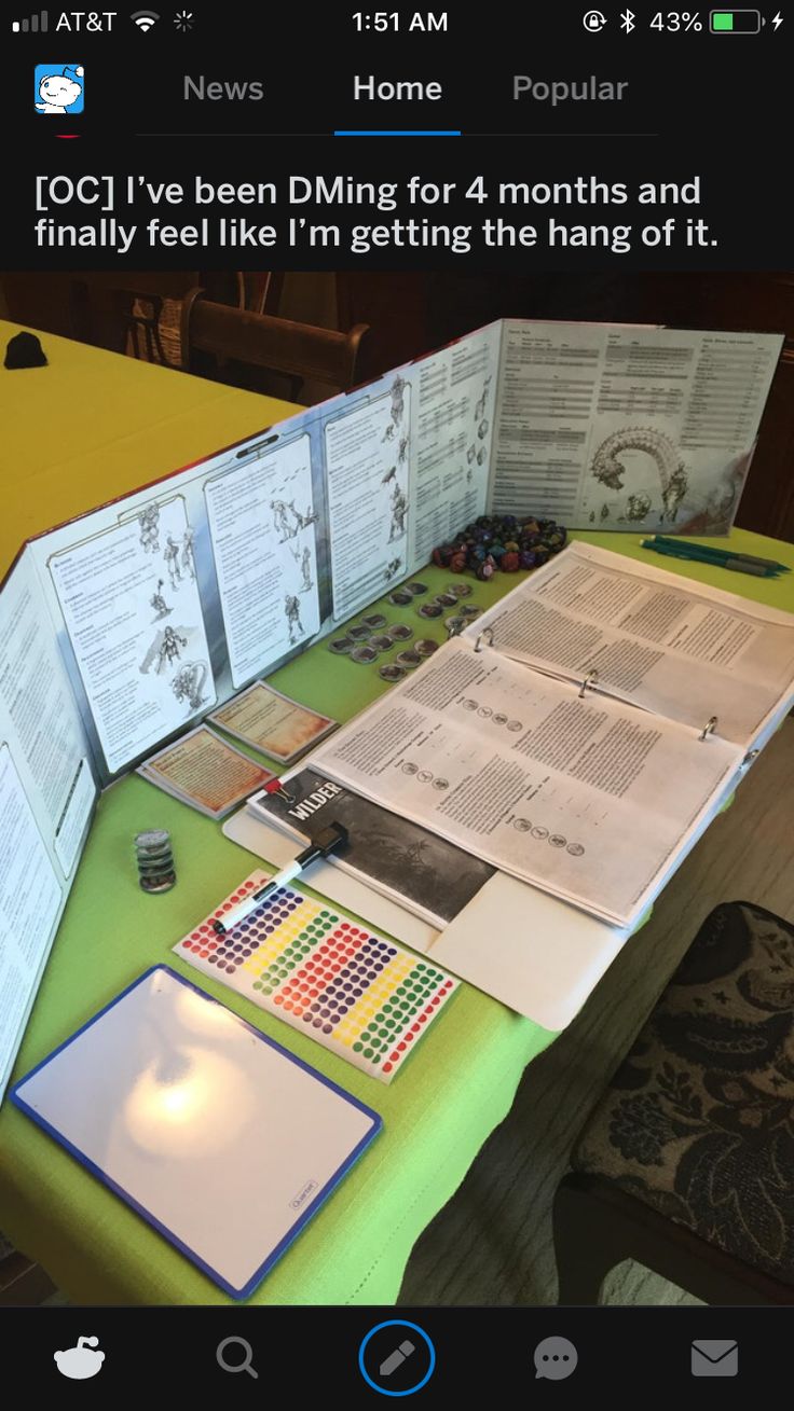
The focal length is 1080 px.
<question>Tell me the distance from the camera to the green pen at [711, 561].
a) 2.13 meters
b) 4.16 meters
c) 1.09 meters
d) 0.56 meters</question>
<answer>c</answer>
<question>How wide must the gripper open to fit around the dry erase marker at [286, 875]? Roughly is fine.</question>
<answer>0.01 meters</answer>
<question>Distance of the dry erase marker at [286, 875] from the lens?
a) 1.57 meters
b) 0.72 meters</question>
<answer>b</answer>
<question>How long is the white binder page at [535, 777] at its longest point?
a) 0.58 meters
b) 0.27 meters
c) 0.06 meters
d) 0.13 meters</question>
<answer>b</answer>
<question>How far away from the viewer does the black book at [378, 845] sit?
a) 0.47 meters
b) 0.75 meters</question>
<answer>b</answer>
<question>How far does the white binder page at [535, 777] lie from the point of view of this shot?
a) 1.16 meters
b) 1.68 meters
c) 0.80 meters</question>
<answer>c</answer>
